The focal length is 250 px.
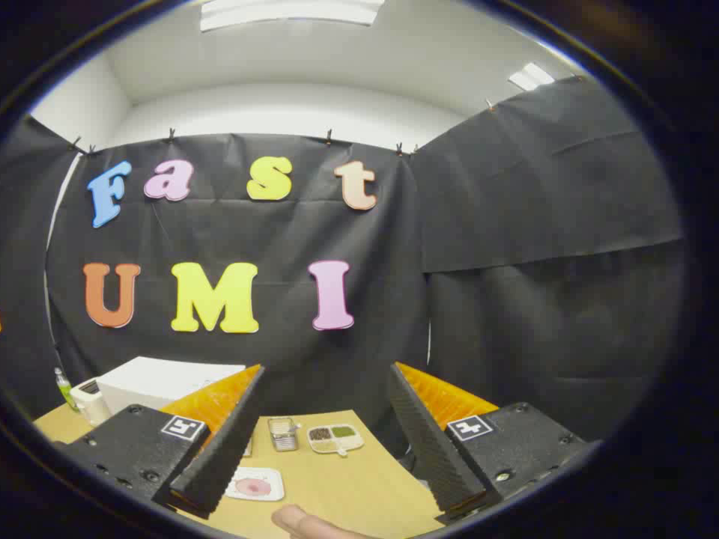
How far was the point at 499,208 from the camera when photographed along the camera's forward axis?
2.439ft

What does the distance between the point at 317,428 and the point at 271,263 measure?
0.704 metres

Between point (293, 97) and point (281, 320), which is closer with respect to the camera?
point (281, 320)

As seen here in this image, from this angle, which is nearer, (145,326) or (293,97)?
(145,326)

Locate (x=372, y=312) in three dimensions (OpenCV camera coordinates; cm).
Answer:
(5.8, 20.4, 99.8)

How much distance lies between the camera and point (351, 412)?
0.781m

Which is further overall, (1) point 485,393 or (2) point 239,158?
(2) point 239,158

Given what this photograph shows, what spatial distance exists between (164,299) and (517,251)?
128.1cm

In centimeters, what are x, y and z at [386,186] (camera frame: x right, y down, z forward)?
(13.6, -43.8, 107.0)

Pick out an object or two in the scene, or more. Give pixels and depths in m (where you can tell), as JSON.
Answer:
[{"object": "green bottle", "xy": [64, 389]}, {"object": "divided tray", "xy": [335, 439], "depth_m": 0.567}, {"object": "microwave oven", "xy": [160, 382], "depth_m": 0.421}, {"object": "small metal tin", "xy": [282, 433], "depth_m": 0.534}]

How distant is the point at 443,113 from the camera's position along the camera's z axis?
5.222ft

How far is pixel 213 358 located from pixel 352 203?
923 millimetres

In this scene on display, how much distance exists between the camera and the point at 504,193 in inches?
28.16

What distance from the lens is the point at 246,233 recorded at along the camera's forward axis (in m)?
0.842

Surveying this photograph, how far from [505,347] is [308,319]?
2.462 ft

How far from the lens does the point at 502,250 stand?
0.740m

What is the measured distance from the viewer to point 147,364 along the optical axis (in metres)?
0.511

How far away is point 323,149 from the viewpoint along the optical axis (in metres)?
1.027
